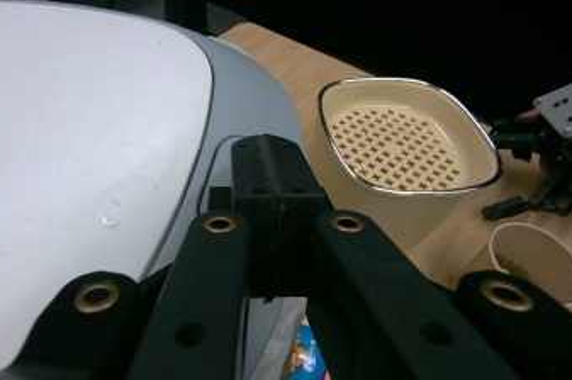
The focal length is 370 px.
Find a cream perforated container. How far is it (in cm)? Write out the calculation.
Pixel: (404, 155)
Endpoints: (339, 82), (447, 215)
Apparent span = √((447 - 339)² + (215 - 82)²) = 171 px
Actual span ≈ 15.3 cm
Depth = focal length × actual span / apparent span = 370 × 15.3 / 171 = 33.1 cm
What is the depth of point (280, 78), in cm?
57.2
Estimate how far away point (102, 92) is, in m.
0.137
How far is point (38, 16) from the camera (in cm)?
16.8
